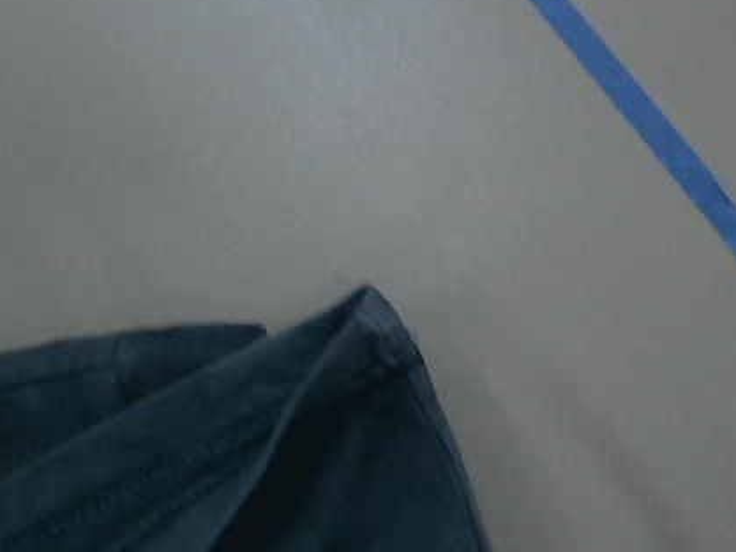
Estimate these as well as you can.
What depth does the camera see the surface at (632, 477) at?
The depth is 22.5 cm.
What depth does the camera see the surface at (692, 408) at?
The depth is 22.7 cm.
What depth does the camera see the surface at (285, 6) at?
The depth is 26.4 cm.
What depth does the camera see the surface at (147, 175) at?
The depth is 25.7 cm.
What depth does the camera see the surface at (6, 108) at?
The depth is 26.7 cm.
